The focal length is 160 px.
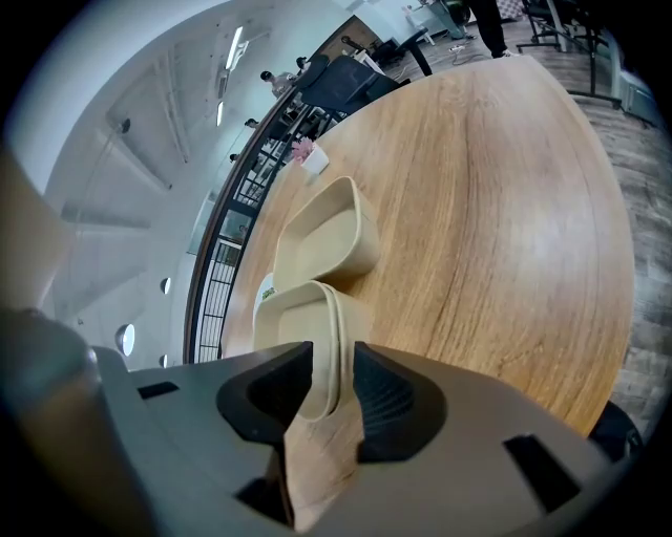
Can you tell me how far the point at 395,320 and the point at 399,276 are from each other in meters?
0.039

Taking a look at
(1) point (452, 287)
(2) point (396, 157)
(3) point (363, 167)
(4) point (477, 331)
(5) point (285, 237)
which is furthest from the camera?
(5) point (285, 237)

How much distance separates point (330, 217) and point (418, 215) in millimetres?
132

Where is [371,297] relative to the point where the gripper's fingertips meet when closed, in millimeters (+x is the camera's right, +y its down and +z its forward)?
(42, -22, 47)

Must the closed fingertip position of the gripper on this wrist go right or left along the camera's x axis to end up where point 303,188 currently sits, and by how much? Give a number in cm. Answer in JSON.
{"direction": "left", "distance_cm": 7.7}

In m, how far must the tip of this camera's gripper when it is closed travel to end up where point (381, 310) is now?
0.060

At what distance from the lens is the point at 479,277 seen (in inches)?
3.50

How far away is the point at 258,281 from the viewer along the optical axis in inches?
17.05

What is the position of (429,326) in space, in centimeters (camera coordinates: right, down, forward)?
(7.1, 4.6, 10.6)

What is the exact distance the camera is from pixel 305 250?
0.856 ft

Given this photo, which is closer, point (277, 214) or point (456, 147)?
point (456, 147)

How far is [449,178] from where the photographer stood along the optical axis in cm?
12.0

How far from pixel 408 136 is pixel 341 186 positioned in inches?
4.86

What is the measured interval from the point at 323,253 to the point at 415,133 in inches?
8.39

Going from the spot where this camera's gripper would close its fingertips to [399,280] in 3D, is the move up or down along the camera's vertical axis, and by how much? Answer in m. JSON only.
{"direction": "up", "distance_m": 0.040}

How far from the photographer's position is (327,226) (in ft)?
0.780

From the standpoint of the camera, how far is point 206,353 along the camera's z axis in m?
4.373

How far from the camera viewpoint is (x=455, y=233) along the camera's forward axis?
0.358ft

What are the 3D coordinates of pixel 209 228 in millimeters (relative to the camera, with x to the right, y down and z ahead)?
(-687, -209, 710)

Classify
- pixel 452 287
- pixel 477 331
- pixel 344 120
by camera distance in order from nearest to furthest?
pixel 477 331, pixel 452 287, pixel 344 120

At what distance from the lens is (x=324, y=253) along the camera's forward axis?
0.224 metres

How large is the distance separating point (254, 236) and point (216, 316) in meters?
5.915

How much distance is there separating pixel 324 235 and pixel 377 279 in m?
0.117

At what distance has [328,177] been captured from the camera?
0.303 meters

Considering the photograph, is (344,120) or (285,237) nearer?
(285,237)

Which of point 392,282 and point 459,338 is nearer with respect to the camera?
point 459,338

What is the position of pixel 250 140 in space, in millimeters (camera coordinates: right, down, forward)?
(-531, -785, 751)
